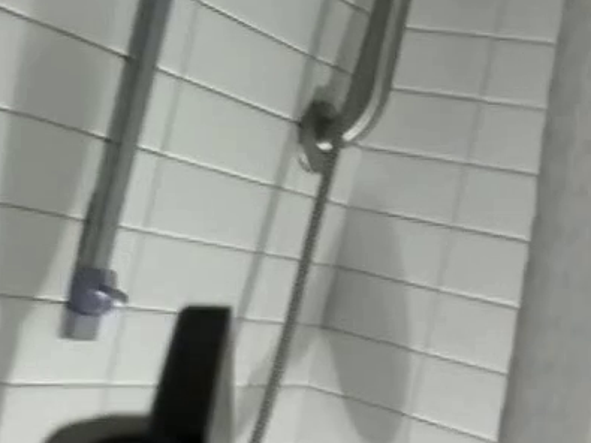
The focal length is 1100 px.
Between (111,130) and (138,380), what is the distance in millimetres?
249

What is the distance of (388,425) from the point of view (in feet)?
4.165

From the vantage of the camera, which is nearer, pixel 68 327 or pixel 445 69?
pixel 68 327

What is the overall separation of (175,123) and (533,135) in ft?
1.354

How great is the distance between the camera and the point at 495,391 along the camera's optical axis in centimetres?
120.2

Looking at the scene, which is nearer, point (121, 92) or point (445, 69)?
point (121, 92)

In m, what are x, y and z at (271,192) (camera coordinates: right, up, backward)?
(-0.025, 0.031, -1.185)

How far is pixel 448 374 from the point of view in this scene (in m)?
1.234

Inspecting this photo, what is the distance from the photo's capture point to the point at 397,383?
1268mm

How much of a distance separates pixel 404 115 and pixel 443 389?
326mm

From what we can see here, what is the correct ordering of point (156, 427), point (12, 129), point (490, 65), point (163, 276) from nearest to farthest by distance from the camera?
point (156, 427), point (12, 129), point (163, 276), point (490, 65)

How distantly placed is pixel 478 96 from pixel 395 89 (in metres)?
0.107

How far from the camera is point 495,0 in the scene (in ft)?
4.149

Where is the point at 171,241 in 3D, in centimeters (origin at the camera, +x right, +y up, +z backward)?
(-12.0, -2.0, -106.7)

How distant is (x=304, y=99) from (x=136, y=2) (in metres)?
0.277

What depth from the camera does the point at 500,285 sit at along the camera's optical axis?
3.985 ft

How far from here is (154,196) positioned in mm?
1032

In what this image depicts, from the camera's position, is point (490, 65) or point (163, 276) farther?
point (490, 65)

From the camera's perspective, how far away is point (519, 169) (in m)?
1.219

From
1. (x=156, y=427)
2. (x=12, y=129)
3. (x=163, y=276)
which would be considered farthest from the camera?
(x=163, y=276)

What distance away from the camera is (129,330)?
3.413 ft

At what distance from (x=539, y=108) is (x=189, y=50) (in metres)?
0.409

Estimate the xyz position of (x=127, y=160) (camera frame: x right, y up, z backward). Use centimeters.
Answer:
(-14.6, 5.3, -96.6)
